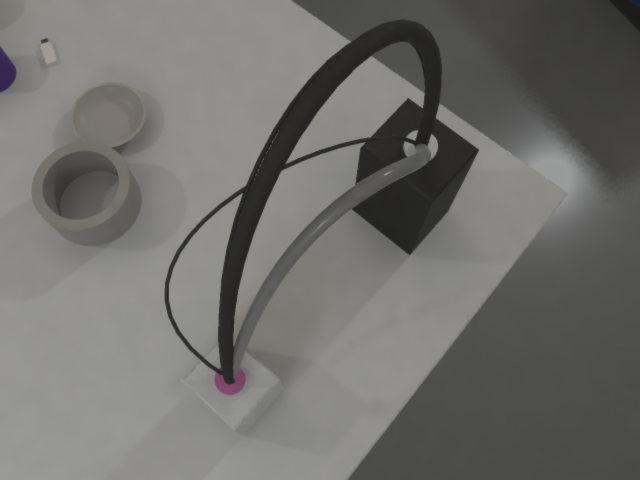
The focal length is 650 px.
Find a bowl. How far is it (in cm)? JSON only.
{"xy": [108, 114], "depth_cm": 73.4}
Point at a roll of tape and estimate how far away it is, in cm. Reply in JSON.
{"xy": [70, 170], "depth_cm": 69.3}
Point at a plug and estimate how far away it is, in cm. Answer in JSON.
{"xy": [48, 52], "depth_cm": 75.9}
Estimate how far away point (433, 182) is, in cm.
55.5
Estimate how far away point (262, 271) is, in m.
0.677
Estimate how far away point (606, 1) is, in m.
1.781
